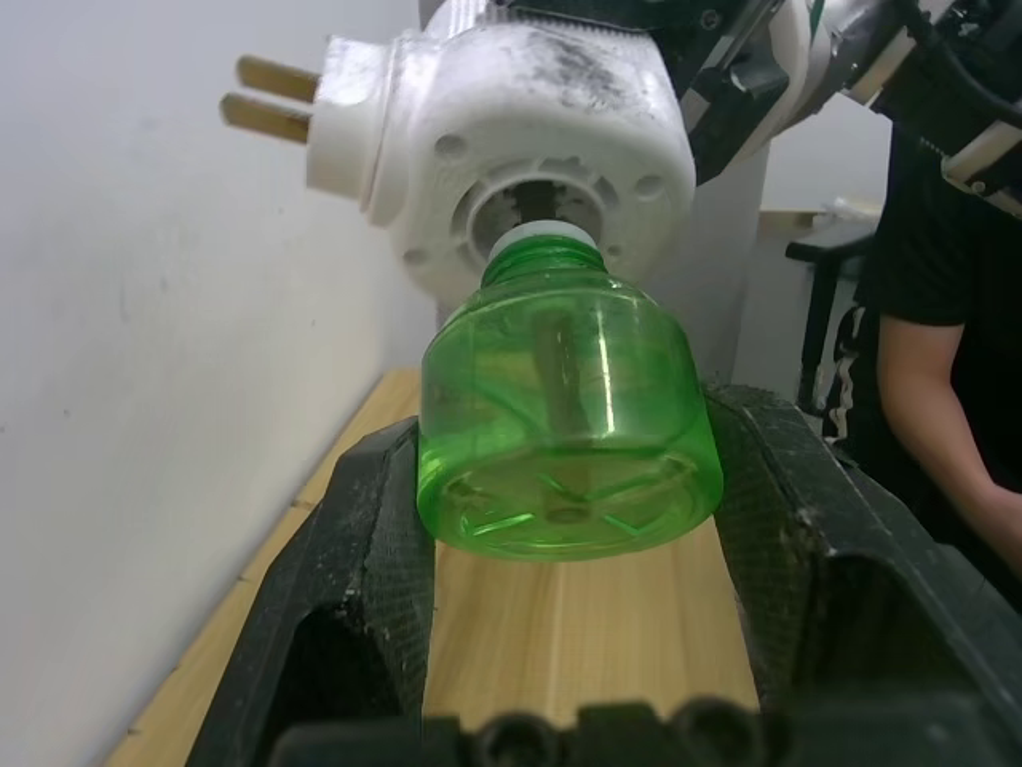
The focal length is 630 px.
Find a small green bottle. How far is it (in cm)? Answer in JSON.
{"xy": [566, 438], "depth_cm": 7.6}
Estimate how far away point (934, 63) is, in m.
0.225
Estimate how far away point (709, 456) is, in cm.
8.1
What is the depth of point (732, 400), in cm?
8.8
